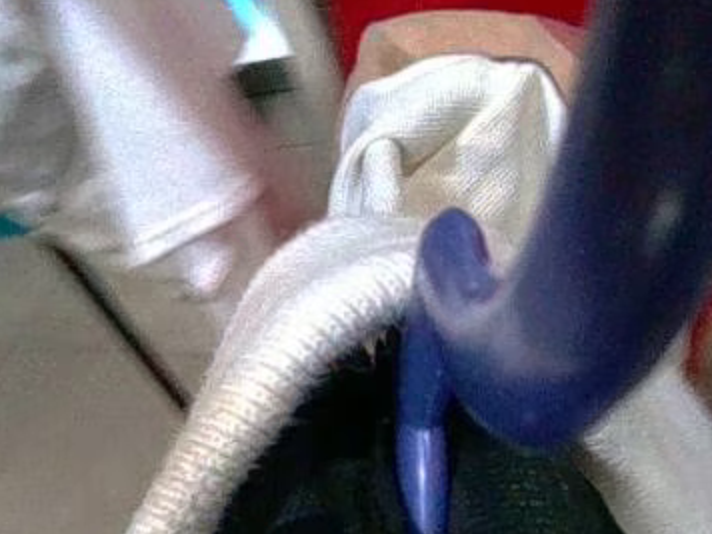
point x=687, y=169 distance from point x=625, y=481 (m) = 0.043
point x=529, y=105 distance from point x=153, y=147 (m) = 0.325
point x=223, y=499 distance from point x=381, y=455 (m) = 0.014
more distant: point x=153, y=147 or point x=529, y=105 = point x=153, y=147
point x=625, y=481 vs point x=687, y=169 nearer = point x=687, y=169
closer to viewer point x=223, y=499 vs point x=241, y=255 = point x=223, y=499
